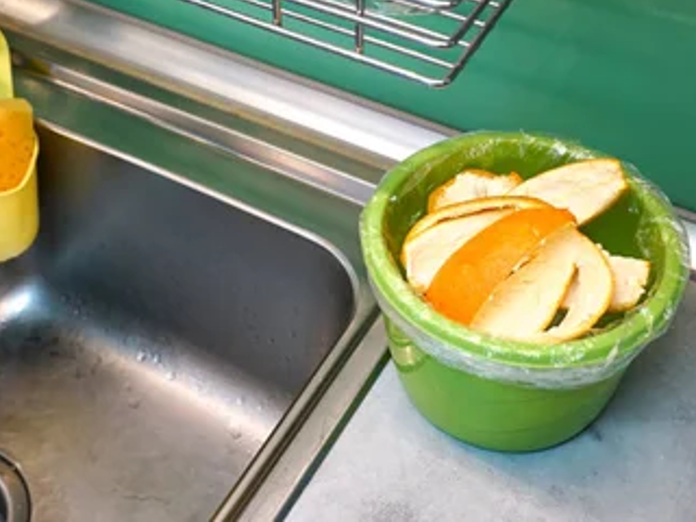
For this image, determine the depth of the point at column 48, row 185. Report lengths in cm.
The picture puts the point at column 48, row 185 at a depth of 123.3 centimetres.
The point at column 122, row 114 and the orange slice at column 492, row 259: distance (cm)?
A straight line from the point at column 122, row 114 to the orange slice at column 492, row 259 would be 38.9 centimetres long.
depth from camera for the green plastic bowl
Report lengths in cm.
Along the camera's viewing axis, the green plastic bowl is 87.1 centimetres out.
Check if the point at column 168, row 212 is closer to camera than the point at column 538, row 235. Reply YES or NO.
NO
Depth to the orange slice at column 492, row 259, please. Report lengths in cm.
By my estimate, the orange slice at column 492, row 259 is 88.8 centimetres from the camera.
